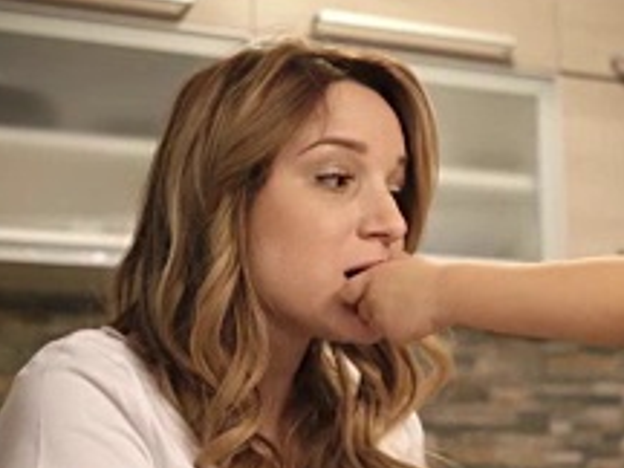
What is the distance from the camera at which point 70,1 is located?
115 inches

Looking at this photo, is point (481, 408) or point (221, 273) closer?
point (221, 273)

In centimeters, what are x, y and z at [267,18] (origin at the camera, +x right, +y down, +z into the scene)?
(-8, -42, 310)

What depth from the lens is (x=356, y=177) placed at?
56.6 inches

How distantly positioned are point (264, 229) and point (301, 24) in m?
1.75

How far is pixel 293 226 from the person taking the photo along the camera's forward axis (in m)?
1.41

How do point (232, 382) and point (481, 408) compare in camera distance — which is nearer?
point (232, 382)

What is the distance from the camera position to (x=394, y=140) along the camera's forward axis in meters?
1.49

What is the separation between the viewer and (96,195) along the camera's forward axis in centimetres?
299

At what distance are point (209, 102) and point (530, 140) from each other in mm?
1961

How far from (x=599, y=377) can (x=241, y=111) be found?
7.98ft

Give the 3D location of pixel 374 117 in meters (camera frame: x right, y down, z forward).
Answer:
(0.06, -0.11, 1.47)

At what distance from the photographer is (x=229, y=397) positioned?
4.56ft

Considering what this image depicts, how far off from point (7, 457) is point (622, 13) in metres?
2.51

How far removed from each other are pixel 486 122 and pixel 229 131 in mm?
1969

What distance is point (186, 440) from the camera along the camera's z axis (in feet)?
4.43

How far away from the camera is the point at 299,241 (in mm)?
1405

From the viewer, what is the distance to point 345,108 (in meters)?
1.46

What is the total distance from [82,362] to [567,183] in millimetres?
2135

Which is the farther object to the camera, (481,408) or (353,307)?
(481,408)

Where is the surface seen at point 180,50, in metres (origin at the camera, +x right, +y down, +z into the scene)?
(-0.24, -0.34, 3.03)
